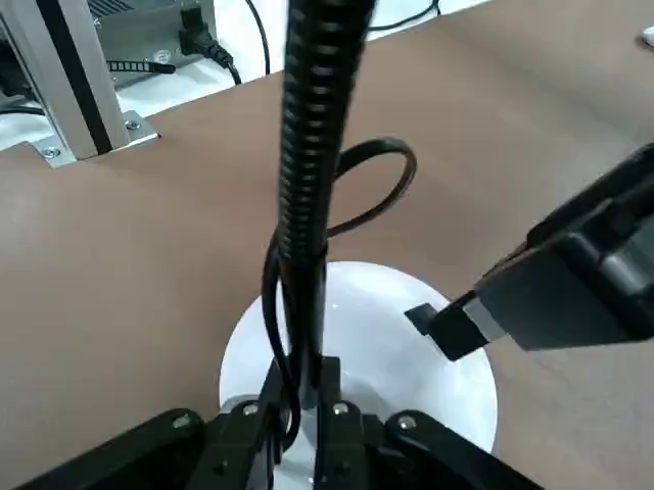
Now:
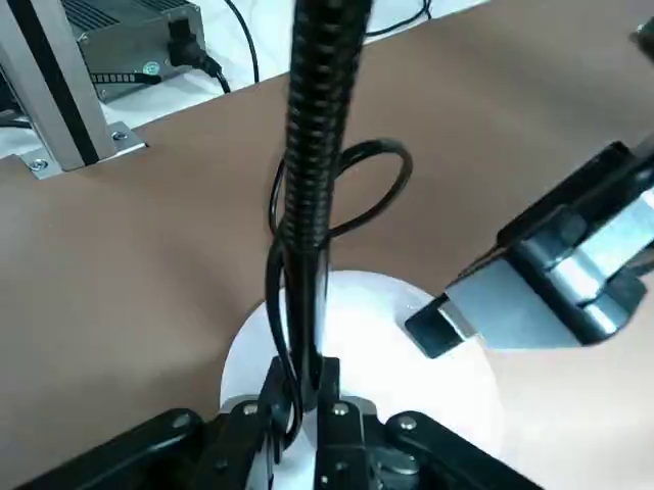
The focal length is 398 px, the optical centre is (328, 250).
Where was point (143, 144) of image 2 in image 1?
[156, 134]
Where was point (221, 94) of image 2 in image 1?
[232, 85]
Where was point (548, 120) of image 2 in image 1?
[556, 122]
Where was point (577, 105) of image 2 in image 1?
[585, 108]
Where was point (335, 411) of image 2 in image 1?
on the gripper
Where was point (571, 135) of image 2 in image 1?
[579, 137]
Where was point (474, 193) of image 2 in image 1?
[485, 193]
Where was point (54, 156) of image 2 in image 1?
[68, 144]
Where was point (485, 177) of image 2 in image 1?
[495, 177]
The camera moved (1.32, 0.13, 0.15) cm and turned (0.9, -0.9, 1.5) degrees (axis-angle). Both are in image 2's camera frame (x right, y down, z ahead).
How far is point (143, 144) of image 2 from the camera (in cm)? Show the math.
Match in image 1: (156, 134)
Lens distortion: small
Corrected for the turn = (156, 134) rotated by (-0.9, 0.9, -1.5) degrees = (161, 146)
Parallax in x = 161 - 143 = 18 px
Pixels from centre = 161 - 328 = -167 px
Depth = (focal length * move right - pixels from centre * move ahead) / parallax = (398 * 1.32 - (-167) * 0.15) / 18 = (525.36 - (-25.05)) / 18 = 550.41 / 18 = 30.6 cm
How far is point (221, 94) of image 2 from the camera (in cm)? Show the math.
Match in image 1: (232, 85)
Lens distortion: small
Corrected for the turn = (232, 85) rotated by (-0.9, 0.9, -1.5) degrees = (235, 95)
Parallax in x = 235 - 221 = 14 px
Pixels from centre = 235 - 328 = -93 px
Depth = (focal length * move right - pixels from centre * move ahead) / parallax = (398 * 1.32 - (-93) * 0.15) / 14 = (525.36 - (-13.95)) / 14 = 539.31 / 14 = 38.5 cm
